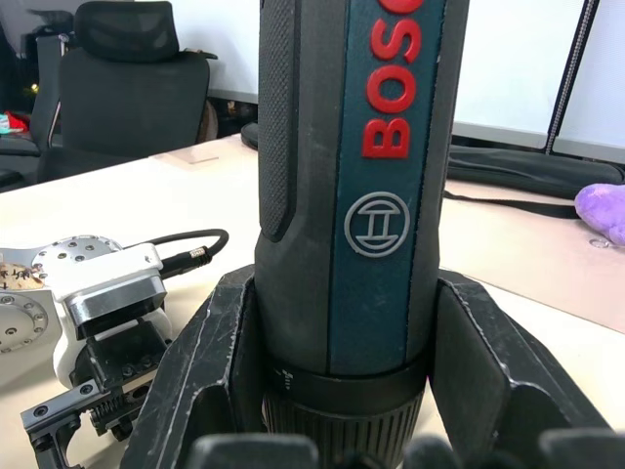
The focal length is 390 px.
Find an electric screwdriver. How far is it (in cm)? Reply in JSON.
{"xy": [358, 82], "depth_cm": 6.0}
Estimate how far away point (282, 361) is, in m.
0.075
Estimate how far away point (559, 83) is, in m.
0.698
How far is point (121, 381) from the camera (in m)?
0.191
